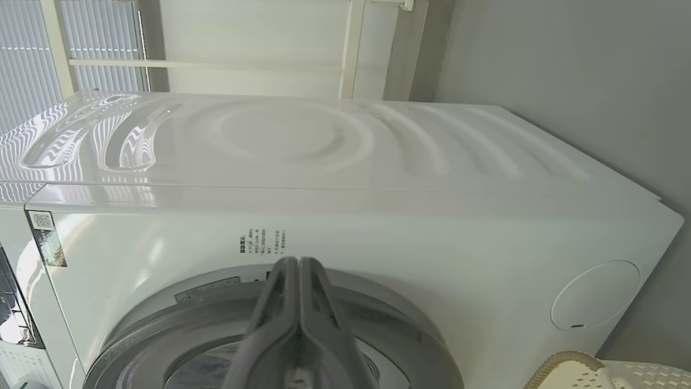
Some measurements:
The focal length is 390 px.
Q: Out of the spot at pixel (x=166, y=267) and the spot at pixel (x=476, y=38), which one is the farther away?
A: spot at pixel (x=476, y=38)
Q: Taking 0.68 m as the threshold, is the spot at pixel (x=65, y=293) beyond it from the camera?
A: no
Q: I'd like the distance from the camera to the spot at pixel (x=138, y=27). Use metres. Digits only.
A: 1.003
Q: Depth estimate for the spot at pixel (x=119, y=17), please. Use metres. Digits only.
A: 0.983
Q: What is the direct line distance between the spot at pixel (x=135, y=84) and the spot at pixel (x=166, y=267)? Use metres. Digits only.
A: 0.931
